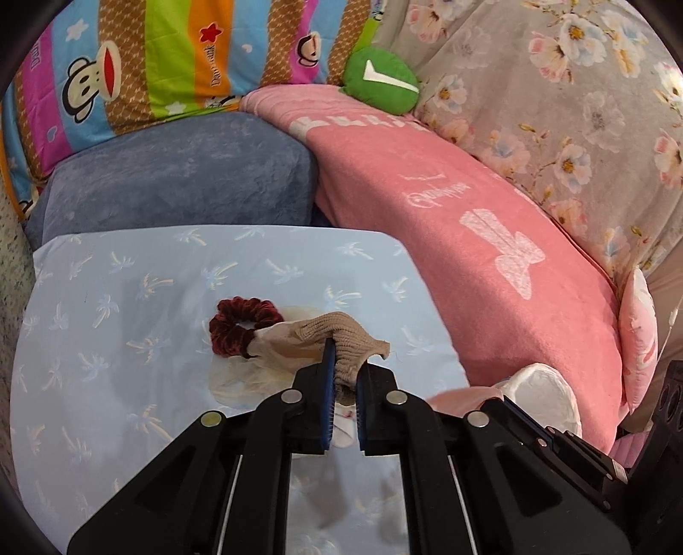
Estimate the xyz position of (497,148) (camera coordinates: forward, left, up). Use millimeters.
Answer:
(823, -594, 516)

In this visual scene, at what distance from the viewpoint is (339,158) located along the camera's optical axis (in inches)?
22.37

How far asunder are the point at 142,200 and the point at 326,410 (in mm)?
520

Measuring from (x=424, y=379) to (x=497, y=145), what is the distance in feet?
3.169

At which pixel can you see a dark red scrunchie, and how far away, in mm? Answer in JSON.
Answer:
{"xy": [239, 325], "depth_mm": 254}

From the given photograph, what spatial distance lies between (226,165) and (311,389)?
1.868 feet

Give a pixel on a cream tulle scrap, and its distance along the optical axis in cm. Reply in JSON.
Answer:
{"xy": [252, 376], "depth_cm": 24.8}

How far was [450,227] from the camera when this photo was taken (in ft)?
1.518

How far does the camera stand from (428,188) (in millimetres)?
541

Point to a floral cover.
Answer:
(576, 107)

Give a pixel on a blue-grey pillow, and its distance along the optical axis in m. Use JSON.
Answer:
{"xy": [179, 175], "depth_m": 0.431}

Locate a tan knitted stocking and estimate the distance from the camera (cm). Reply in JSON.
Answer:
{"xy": [345, 337], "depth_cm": 12.0}

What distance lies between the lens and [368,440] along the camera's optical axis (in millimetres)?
67

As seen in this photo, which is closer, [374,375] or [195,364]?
[374,375]

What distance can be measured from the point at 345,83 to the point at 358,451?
122.9 centimetres

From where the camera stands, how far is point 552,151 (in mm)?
647

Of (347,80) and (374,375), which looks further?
(347,80)

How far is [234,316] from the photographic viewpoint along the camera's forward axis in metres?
0.260

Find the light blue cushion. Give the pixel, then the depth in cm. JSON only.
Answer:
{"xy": [128, 299], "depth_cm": 24.6}

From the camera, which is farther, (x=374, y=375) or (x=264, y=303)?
(x=264, y=303)

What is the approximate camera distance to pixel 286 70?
696mm

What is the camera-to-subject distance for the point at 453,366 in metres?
0.328

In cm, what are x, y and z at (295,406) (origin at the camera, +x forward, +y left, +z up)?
(7.4, 1.6, -4.0)
